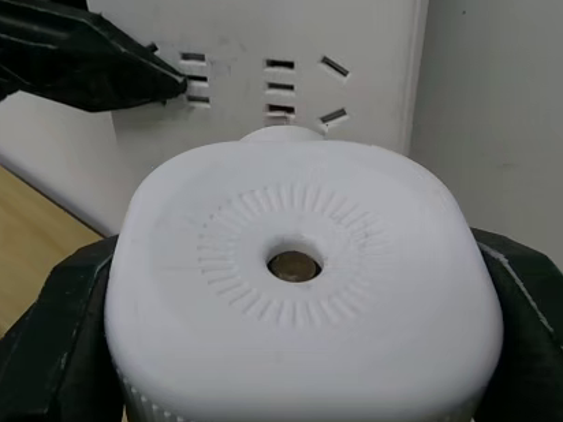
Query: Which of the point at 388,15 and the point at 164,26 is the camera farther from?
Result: point at 164,26
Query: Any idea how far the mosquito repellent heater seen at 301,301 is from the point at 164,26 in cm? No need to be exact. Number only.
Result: 11
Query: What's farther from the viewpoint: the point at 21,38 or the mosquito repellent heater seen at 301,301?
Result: point at 21,38
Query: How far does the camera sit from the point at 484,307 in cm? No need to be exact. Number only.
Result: 7
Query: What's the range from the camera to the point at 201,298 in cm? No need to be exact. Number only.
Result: 7
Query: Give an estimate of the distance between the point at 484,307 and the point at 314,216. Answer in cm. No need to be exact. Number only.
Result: 3
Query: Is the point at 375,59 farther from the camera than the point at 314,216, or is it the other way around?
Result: point at 375,59
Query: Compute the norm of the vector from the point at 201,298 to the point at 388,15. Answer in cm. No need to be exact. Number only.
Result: 9
